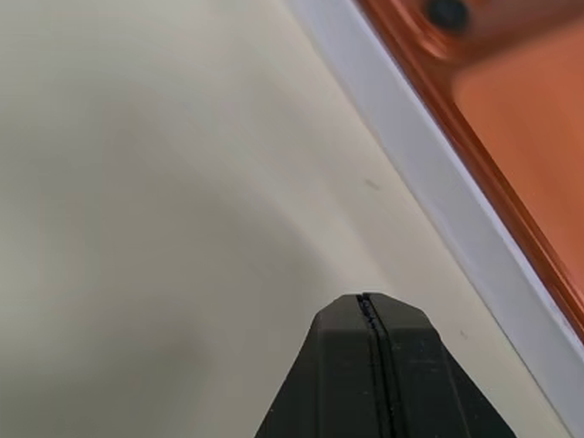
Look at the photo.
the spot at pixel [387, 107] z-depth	5.7 inches
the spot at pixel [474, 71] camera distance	5.6 inches
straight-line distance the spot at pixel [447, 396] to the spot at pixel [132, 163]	3.7 inches
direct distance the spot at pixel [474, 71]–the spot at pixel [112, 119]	3.5 inches
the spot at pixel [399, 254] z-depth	5.7 inches
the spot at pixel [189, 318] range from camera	4.8 inches
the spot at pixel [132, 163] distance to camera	5.2 inches
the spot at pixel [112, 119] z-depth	5.3 inches
